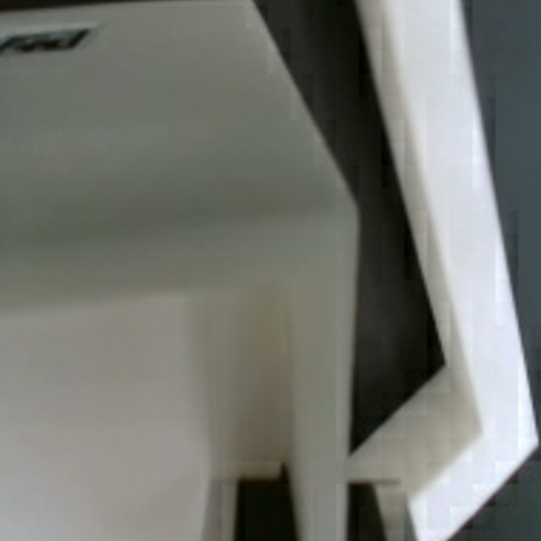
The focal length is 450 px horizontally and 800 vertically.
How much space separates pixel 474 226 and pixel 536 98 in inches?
2.09

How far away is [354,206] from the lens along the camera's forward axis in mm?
178

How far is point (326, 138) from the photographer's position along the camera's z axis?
6.69 inches

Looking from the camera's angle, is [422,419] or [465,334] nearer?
[465,334]

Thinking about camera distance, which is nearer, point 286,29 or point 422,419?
point 286,29

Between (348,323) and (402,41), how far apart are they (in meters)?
0.06

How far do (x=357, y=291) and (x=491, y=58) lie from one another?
0.233ft

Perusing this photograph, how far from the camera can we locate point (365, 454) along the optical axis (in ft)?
0.66

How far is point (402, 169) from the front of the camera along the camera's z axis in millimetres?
176

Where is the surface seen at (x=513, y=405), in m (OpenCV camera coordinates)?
(0.095, 0.030, 0.175)

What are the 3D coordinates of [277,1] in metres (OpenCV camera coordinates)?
(0.002, -0.053, 0.157)

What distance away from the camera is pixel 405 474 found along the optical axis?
186mm

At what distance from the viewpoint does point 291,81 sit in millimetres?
163

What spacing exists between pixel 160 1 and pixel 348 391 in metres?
0.11

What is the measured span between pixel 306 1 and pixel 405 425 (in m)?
0.11

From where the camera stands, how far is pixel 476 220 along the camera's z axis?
0.15 meters

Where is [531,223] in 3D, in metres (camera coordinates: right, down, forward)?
(0.111, -0.011, 0.191)

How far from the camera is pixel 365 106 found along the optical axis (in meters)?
0.17

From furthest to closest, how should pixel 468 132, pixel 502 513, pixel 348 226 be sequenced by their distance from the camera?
pixel 502 513
pixel 348 226
pixel 468 132

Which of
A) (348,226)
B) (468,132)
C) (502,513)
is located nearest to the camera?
(468,132)

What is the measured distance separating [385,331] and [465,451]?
1.60 inches

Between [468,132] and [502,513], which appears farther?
[502,513]

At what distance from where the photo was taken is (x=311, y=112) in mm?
167
